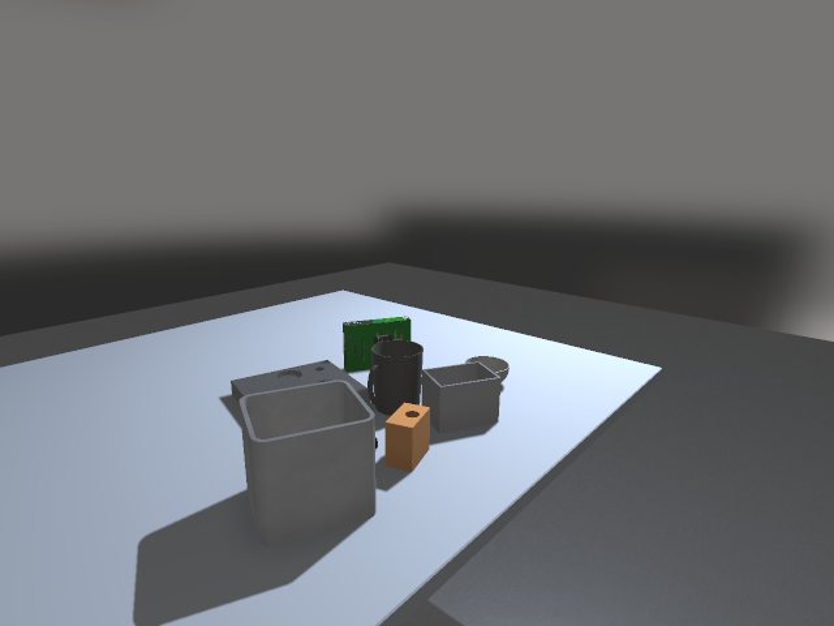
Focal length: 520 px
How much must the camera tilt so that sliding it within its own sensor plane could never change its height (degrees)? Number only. 74
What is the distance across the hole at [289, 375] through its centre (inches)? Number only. 2.0
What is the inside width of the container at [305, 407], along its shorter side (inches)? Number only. 5.0
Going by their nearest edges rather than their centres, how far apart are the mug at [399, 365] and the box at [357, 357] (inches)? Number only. 5.7
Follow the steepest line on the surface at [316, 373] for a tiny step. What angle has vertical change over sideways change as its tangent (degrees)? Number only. 2
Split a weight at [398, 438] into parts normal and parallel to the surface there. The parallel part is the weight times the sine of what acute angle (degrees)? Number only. 90
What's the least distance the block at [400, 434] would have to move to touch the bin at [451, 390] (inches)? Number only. 2.1
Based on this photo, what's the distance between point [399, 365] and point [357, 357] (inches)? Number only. 9.8
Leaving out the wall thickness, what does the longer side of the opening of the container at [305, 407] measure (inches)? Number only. 5.5
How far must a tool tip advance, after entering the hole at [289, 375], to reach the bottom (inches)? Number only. 0.4
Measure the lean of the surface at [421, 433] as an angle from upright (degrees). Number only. 0
